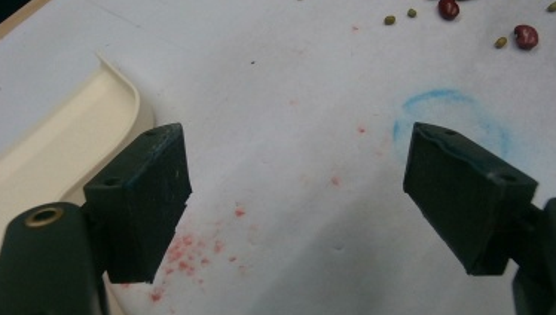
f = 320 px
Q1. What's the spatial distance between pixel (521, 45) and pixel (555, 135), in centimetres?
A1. ~5.0 cm

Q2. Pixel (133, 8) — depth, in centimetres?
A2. Maybe 27.6 cm.

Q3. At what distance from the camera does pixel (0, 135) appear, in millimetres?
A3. 235 mm from the camera.

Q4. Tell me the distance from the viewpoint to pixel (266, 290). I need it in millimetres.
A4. Approximately 128 mm.

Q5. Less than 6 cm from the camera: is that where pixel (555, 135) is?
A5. No

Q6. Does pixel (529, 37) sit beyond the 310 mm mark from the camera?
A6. No

